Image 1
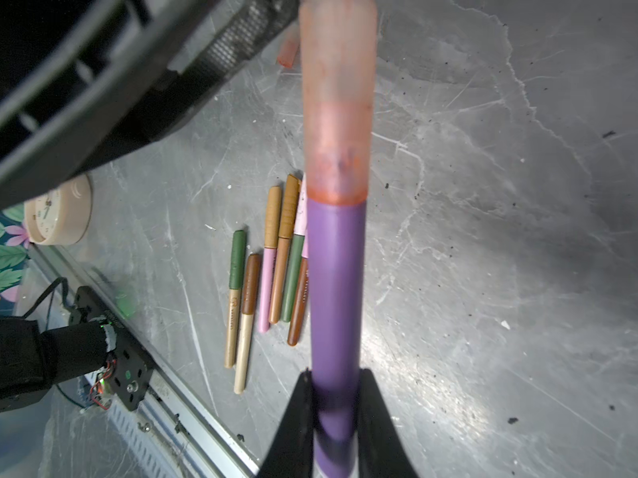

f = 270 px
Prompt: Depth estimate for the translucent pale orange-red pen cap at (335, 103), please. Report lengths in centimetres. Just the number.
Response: 5.1

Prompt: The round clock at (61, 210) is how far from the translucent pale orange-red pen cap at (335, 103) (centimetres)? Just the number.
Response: 54.2

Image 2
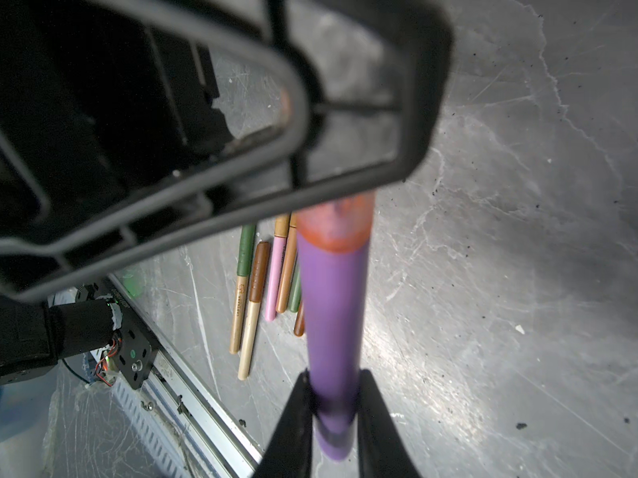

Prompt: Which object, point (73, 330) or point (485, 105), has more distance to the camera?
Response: point (73, 330)

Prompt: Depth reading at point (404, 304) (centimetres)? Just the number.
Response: 21.6

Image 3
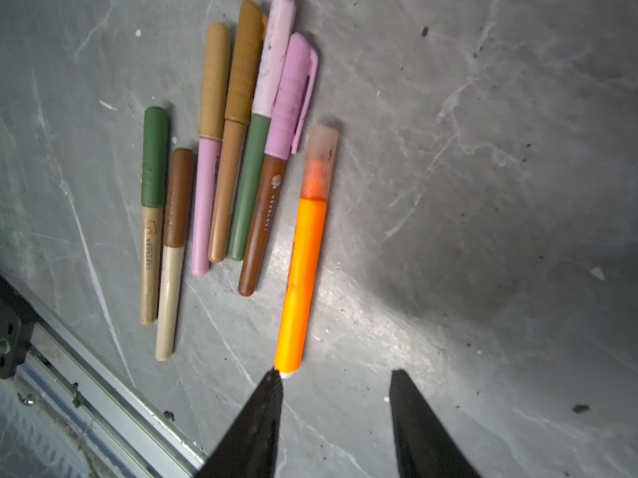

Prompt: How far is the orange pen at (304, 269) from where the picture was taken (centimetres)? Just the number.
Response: 14.5

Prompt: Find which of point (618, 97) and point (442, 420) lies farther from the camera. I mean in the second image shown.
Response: point (442, 420)

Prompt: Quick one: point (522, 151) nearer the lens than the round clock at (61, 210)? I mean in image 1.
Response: yes

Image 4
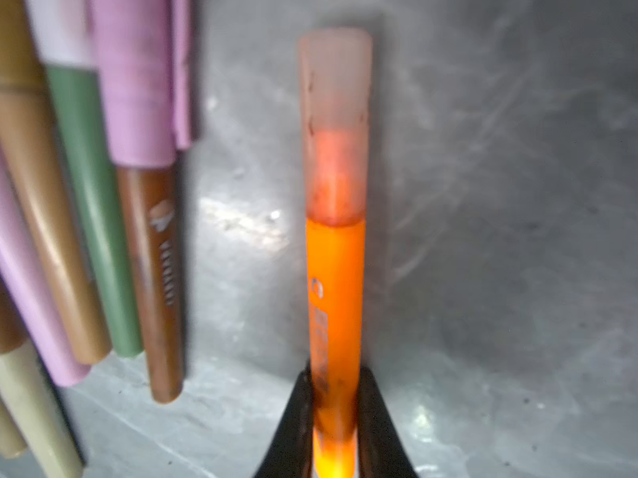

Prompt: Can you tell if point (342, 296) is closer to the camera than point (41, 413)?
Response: yes

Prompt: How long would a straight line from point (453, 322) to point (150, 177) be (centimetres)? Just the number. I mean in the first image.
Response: 40.4

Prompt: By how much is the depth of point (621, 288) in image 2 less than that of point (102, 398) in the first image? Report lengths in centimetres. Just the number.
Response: 23.3

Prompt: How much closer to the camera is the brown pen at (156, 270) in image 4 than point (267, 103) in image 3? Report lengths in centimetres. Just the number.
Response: 6.4

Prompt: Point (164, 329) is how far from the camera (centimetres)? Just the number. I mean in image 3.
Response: 19.1

